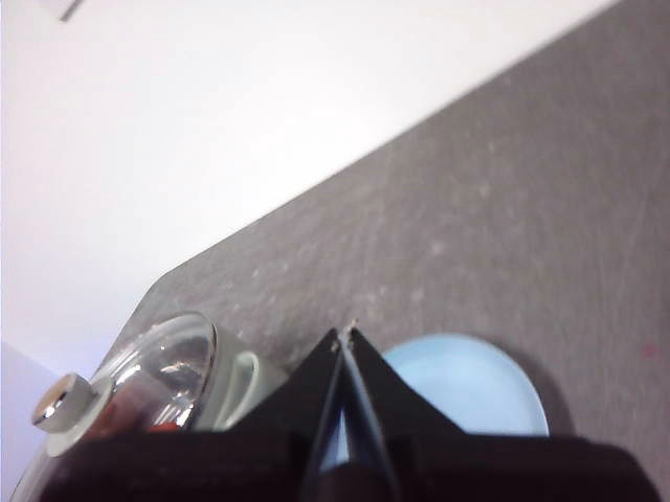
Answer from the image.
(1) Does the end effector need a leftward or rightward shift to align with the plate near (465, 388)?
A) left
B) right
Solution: B)
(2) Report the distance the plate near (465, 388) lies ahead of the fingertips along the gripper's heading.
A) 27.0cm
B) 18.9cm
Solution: B)
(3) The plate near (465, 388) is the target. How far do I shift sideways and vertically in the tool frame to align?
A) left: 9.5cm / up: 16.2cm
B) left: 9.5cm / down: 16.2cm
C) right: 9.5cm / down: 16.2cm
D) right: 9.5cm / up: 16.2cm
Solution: C)
